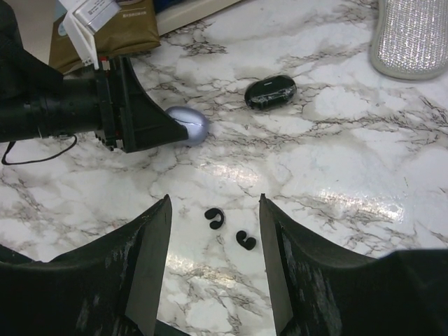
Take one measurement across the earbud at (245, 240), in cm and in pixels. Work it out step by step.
Actual span ≈ 2.6 cm
Edge pixels: (236, 234), (254, 246)
Span in pixels = √((254 - 236)² + (246 - 234)²) = 22 px
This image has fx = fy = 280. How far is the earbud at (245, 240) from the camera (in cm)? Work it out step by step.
Distance from the camera = focal length · actual span / span in pixels = 280 · 2.6 / 22 = 33.1 cm
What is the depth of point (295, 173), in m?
0.345
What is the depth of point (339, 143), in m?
0.339
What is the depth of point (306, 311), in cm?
6.6
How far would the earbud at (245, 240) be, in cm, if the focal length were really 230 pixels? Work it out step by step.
Distance from the camera = focal length · actual span / span in pixels = 230 · 2.6 / 22 = 27.2 cm
